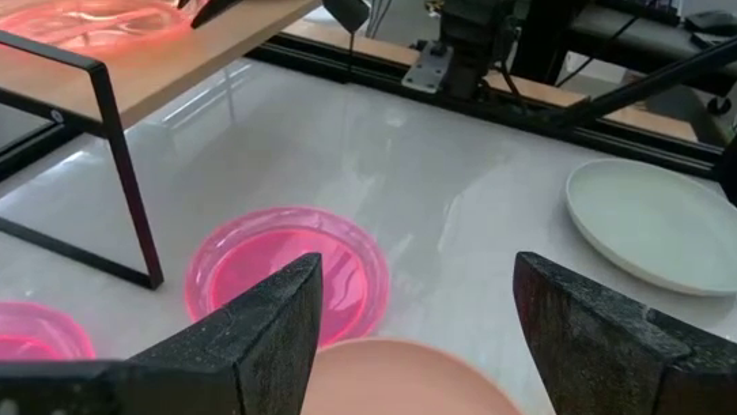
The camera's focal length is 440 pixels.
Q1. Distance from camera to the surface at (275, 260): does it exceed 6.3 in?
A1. Yes

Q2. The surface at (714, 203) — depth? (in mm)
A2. 481 mm

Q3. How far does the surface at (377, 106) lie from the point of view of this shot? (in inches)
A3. 23.6 in

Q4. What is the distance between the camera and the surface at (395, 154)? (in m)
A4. 0.518 m

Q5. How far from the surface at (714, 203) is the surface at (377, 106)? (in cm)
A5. 41.9 cm

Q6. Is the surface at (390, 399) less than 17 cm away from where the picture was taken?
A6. No

